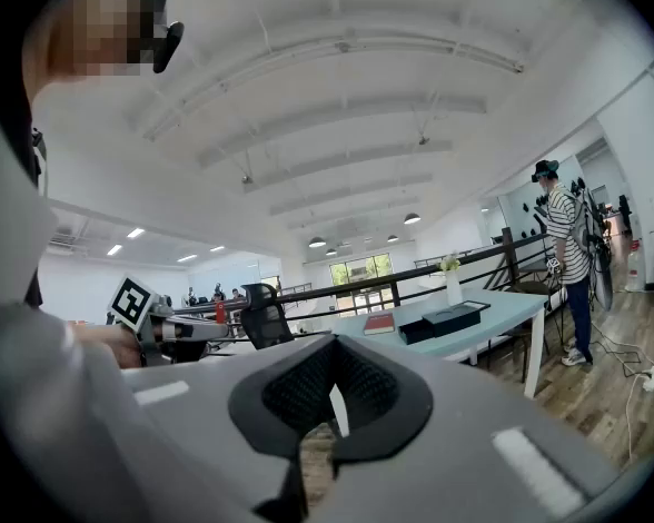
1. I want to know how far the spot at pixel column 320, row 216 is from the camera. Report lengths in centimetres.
596.6 cm.
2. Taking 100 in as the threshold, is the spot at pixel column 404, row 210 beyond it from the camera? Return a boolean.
True
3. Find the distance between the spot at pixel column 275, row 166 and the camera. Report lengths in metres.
3.405 m.
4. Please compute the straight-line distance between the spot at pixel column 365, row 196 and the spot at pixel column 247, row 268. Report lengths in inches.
194.1 in.
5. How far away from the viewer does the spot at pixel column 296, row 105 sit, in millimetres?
2027 mm.
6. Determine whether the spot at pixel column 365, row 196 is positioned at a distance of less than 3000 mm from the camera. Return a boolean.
False
